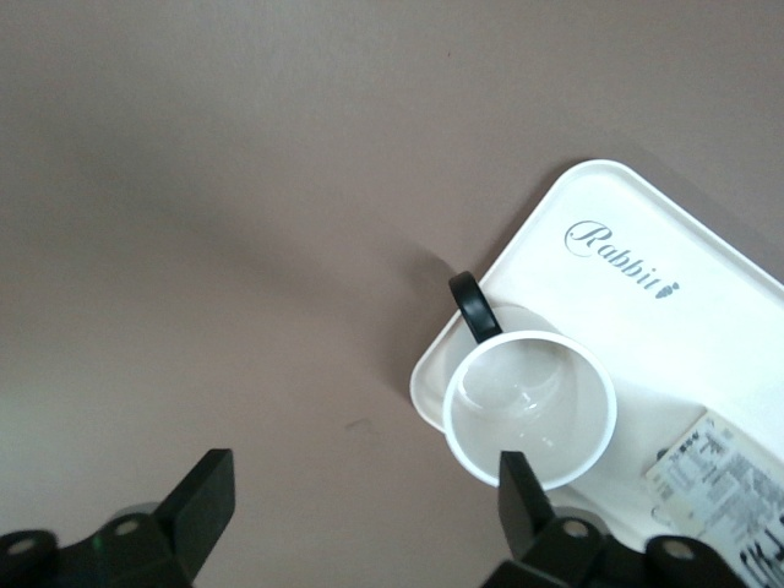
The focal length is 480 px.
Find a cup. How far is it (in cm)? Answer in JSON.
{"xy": [529, 392], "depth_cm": 33.8}
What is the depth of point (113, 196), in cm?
33.7
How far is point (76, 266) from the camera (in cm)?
34.8
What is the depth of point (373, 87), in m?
0.314
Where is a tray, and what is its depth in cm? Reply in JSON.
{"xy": [610, 262], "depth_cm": 32.2}
